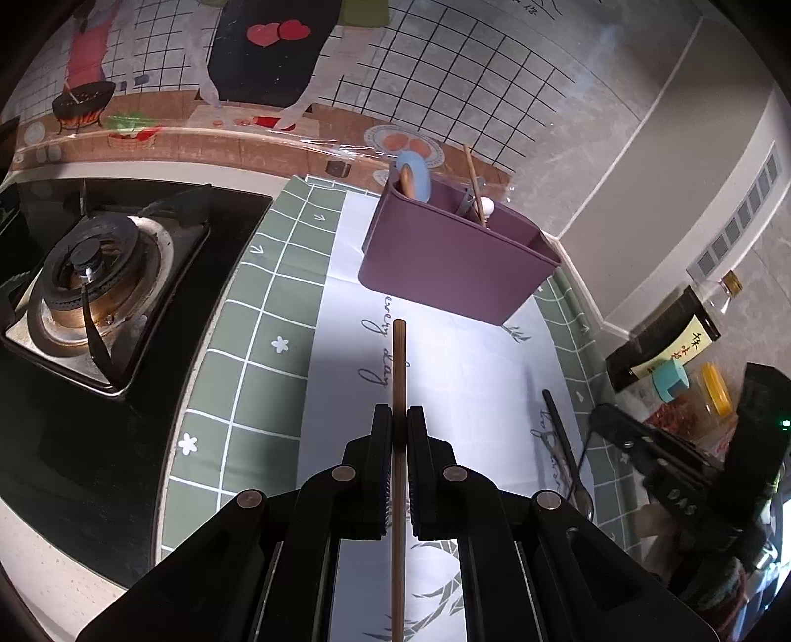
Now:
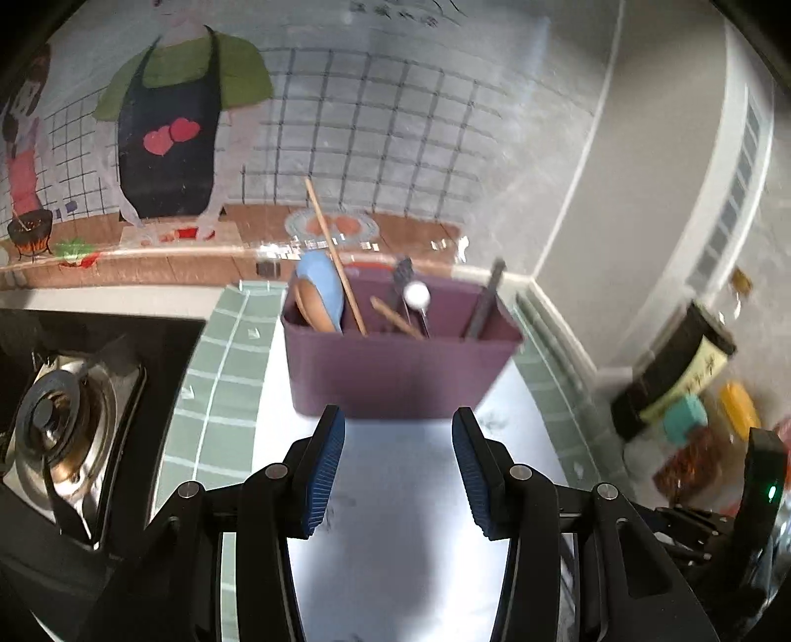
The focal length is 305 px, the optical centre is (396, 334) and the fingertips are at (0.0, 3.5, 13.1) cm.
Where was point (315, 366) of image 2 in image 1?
[403, 233]
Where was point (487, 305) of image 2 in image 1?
[532, 234]
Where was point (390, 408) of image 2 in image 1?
[443, 295]
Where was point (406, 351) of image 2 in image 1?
[480, 240]
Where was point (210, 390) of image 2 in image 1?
[280, 251]
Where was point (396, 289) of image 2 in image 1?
[467, 197]
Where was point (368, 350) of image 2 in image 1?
[453, 229]
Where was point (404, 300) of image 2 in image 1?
[473, 209]
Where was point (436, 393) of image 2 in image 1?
[481, 294]
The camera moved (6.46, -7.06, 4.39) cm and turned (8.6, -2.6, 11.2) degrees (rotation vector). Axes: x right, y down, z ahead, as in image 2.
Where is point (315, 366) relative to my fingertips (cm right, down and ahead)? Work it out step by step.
In image 1: (403, 233)
Lens distortion: small
Corrected for the turn = (403, 233) rotated by (-8.6, 2.6, -11.2) degrees = (402, 281)
Shift in x = 402 − 315 = 87 px
Pixels from centre = 402 − 396 = 6 px
Depth = (focal length × move right − pixels from centre × move ahead) ÷ shift = (305 × 6.46 − 6 × 4.39) ÷ 87 = (1970.3 − 26.34) ÷ 87 = 1943.96 ÷ 87 = 22.3 cm
Right of the camera ≈ -6.1 cm
Down from the camera ≈ 2.4 cm
Offset = (right, down, depth) − fingertips = (-6.1, 2.4, 22.3) − (0.0, 3.5, 13.1) = (-6.1, -1.1, 9.2) cm
If I closed now, would that point be between the fingertips? no
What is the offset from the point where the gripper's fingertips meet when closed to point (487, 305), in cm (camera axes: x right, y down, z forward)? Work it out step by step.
In image 1: (532, 234)
Lens distortion: too large to triangulate
Estimated depth ≈ 28.4 cm
Right of the camera ≈ 8.7 cm
Down from the camera ≈ -2.8 cm
Offset = (right, down, depth) − fingertips = (8.7, -2.8, 28.4) − (0.0, 3.5, 13.1) = (8.7, -6.3, 15.3) cm
If I closed now, would that point be between the fingertips? no
